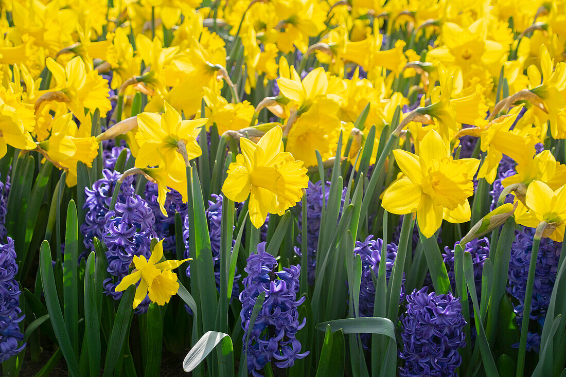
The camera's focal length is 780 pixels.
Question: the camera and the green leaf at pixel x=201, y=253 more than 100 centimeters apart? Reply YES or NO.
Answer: NO

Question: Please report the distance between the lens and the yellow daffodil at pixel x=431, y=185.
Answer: 72.6 centimeters

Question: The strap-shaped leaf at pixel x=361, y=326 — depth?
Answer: 78.7 centimeters

